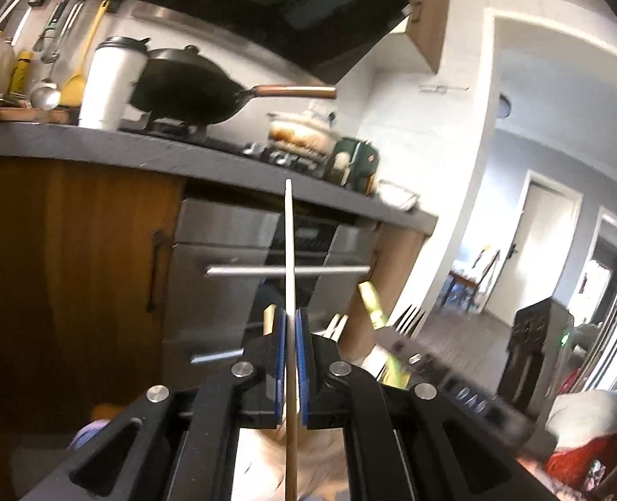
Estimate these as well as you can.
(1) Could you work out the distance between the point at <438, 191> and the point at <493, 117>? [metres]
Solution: Approx. 0.542 m
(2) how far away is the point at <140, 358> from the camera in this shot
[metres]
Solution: Approx. 0.430 m
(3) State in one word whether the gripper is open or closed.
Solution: Closed
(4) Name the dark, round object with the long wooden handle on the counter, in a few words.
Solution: A wok with a lid
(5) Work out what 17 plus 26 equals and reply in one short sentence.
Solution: 17 plus 26 equals 43.
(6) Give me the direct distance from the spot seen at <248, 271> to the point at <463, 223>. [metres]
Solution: Approx. 1.055 m
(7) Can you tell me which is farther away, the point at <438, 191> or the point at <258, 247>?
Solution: The point at <438, 191>
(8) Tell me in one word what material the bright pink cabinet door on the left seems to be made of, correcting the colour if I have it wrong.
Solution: Brown
